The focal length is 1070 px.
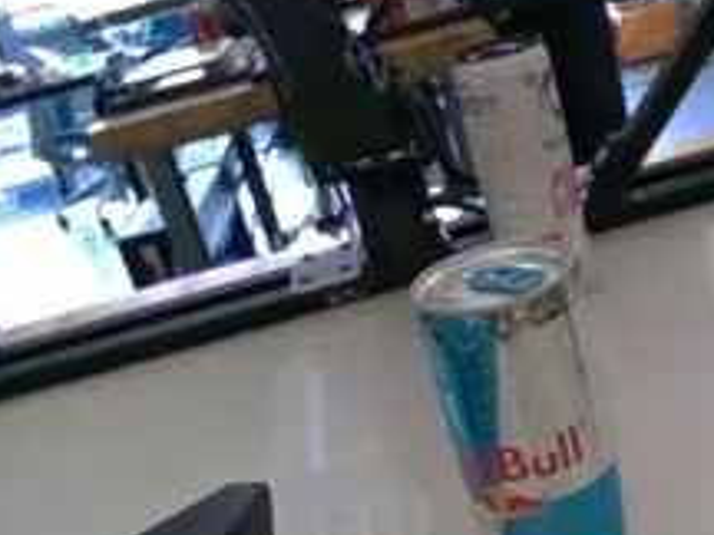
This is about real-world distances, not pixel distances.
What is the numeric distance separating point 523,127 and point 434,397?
0.17 meters

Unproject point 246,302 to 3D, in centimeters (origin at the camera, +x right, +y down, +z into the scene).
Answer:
(-7.8, 2.6, 78.7)

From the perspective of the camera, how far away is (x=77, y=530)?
0.56 m

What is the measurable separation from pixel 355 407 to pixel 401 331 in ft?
0.33

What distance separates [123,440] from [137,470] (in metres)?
0.05

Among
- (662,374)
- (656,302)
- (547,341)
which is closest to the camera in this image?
(547,341)

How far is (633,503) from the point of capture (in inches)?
17.18

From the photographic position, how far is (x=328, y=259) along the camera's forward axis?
0.82 metres

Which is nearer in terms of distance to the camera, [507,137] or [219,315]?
[507,137]

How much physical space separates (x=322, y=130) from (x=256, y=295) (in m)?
0.16

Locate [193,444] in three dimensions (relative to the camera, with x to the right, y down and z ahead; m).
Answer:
(-0.092, 0.101, 0.618)

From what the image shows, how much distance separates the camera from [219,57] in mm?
2189

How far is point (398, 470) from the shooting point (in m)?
0.52

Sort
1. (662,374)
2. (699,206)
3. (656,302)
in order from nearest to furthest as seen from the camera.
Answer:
1. (662,374)
2. (656,302)
3. (699,206)

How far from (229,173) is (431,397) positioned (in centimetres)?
240.1

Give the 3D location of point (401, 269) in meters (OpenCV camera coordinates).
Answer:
(0.033, 0.002, 0.763)

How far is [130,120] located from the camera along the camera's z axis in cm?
202.4

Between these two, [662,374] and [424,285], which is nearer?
[424,285]

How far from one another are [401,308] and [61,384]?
0.25 meters

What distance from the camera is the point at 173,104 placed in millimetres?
2038

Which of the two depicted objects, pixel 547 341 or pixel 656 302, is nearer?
pixel 547 341

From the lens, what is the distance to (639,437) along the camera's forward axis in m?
0.48

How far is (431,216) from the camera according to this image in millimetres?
757
